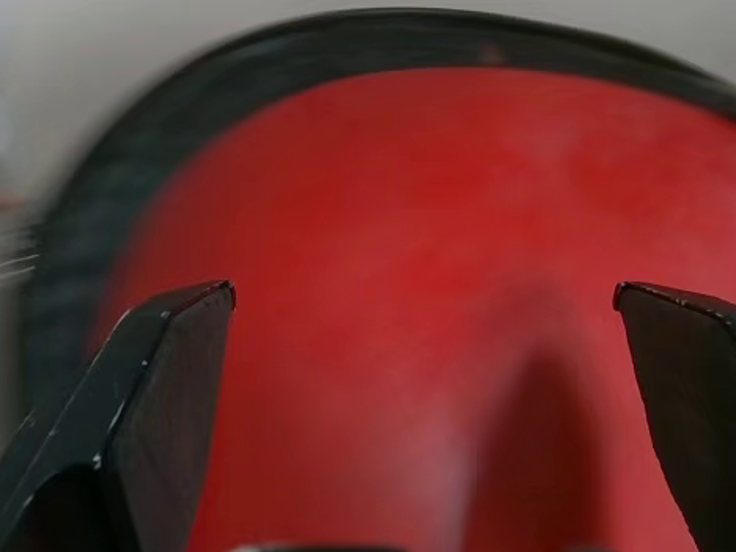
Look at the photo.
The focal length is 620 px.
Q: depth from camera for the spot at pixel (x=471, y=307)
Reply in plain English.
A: I'd say 11.2 centimeters.
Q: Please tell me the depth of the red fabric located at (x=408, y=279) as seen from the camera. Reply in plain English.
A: Estimated at 11.5 centimeters.
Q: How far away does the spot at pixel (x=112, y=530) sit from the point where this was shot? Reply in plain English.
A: It's about 6.2 centimeters away.
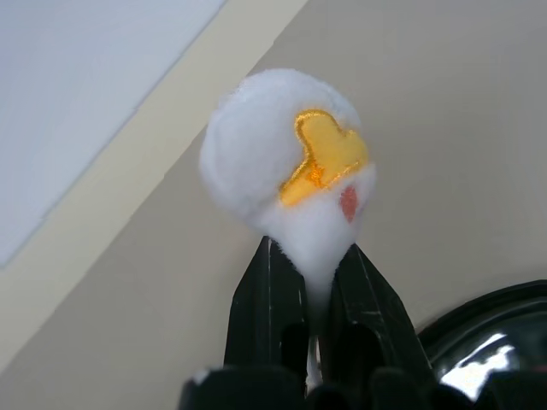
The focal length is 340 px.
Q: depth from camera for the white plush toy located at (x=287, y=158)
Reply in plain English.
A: I'd say 7.5 centimeters.
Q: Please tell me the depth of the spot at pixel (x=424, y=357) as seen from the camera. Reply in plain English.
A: Estimated at 6.0 centimeters.
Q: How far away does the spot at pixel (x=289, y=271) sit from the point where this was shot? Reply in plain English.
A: It's about 6.8 centimeters away.
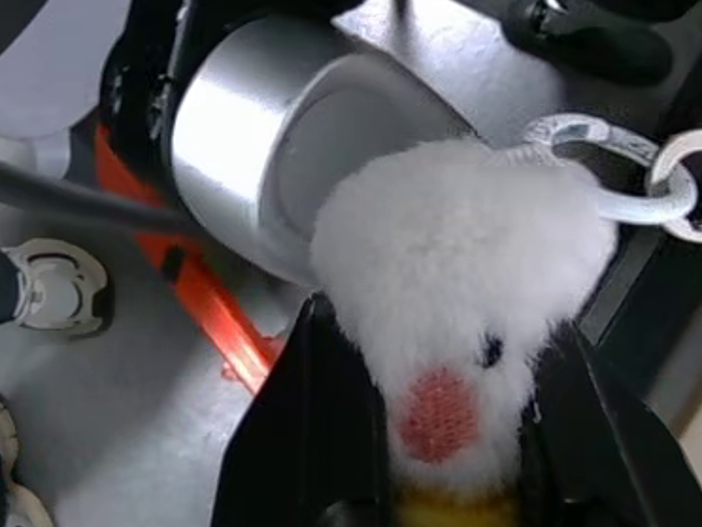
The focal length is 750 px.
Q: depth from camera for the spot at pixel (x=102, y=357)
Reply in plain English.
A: I'd say 90.4 centimeters.
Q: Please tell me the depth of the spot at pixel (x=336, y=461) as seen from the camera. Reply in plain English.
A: Estimated at 6.5 centimeters.
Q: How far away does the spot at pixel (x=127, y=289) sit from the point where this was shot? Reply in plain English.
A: It's about 89.6 centimeters away.
